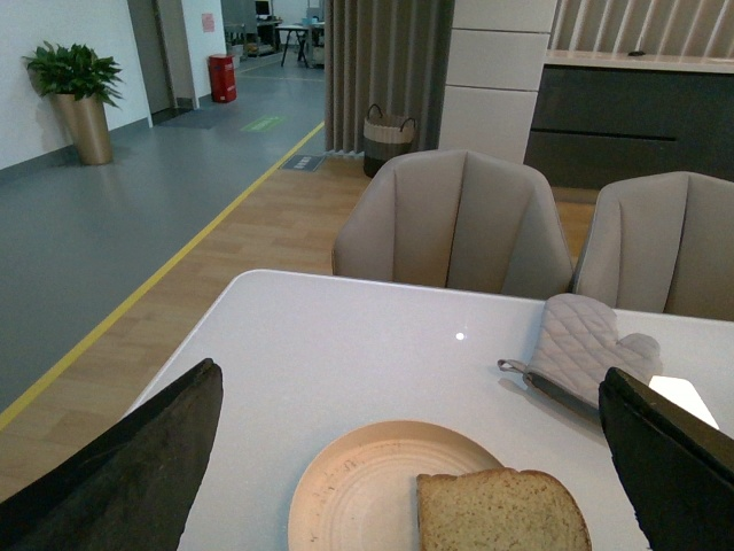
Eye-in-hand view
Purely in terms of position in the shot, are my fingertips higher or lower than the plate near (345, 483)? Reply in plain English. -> The fingertips are higher in the shot.
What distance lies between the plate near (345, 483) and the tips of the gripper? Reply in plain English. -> Around 39.8 centimetres to the plate.
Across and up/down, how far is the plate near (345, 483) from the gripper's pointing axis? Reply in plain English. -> It's 2.9 centimetres to the left and 33.2 centimetres down in the gripper's frame.
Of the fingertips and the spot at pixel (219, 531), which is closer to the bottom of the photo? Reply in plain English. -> The spot at pixel (219, 531) is nearer the bottom of the photo than the fingertips.
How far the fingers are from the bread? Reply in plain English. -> The bread is 36.5 centimetres away.
